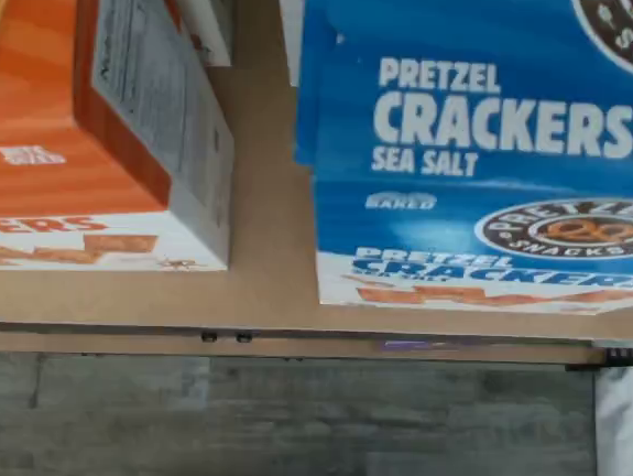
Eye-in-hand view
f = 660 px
### does the surface at (582, 281) sit closer to the lens than the surface at (97, 30) does
True or false?
False.

### does the surface at (41, 442) sit closer to the lens than the surface at (395, 271) does
True or false?
False.

### does the surface at (99, 41) sit closer to the lens than the surface at (175, 407) does
True or false?
True.

### Guess how far the surface at (330, 376) is from the lens. In millimeters, please. No need to be exact.
Around 1036 millimeters.

### How far from the surface at (41, 442) is the surface at (582, 281)? In millimeters, please. No need to be exact.
Around 1003 millimeters.

### How far apart are the surface at (99, 41) and the surface at (330, 376) in real space, point to point? In millimeters, please. No need to be exact.
Around 925 millimeters.

### What's the 3D distance the surface at (395, 271) to the surface at (175, 407)? In millimeters, please. No need to be exact.
Around 880 millimeters.

